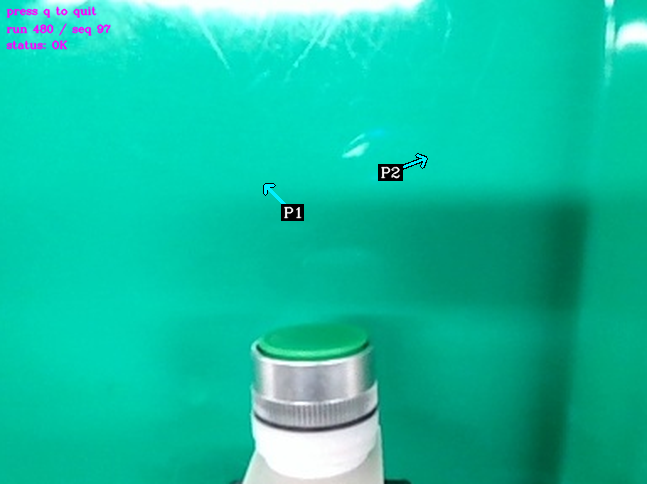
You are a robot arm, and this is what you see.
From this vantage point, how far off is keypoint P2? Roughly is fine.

about 17cm

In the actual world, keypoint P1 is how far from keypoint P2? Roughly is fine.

about 4cm

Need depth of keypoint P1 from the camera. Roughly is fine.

about 18cm

